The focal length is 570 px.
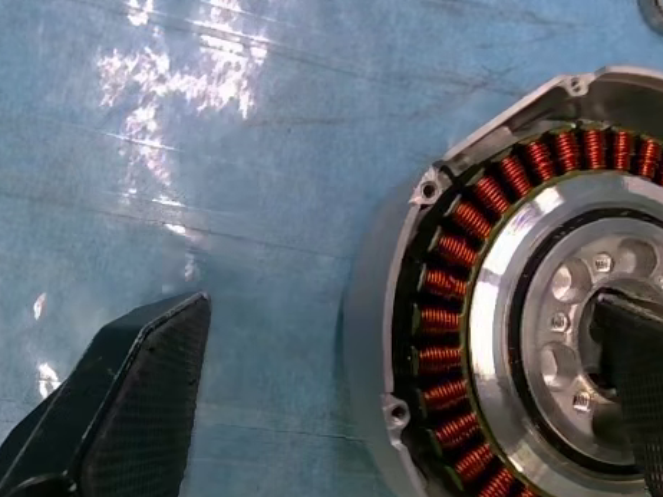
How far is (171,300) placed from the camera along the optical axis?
0.097 m

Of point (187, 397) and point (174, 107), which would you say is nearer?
point (187, 397)

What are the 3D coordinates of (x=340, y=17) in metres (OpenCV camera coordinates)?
(0.002, -0.050, 0.123)

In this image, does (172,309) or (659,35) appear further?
(659,35)

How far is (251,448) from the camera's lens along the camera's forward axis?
10.8cm

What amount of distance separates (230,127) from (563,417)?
82 millimetres

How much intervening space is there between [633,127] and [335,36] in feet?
0.210

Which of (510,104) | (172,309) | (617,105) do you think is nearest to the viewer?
(172,309)

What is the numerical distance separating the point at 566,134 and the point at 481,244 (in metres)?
0.027

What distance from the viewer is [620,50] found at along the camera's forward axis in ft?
0.468

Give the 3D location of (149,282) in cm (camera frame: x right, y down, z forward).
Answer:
(-3.4, 0.6, 10.7)

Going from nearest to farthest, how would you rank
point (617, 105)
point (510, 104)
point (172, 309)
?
point (172, 309) → point (617, 105) → point (510, 104)

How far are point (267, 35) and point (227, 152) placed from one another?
2.7cm

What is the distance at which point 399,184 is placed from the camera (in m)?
0.122

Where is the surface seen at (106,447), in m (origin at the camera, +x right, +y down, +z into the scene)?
(-0.025, 0.022, 0.062)

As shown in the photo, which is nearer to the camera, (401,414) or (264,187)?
(401,414)

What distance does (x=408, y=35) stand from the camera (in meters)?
0.127

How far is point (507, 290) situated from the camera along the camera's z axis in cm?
9.6

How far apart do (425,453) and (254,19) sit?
0.091 metres

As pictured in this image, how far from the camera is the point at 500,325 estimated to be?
0.311 ft

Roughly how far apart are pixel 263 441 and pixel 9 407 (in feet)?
0.149

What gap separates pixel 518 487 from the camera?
3.65 inches

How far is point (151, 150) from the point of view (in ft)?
0.360
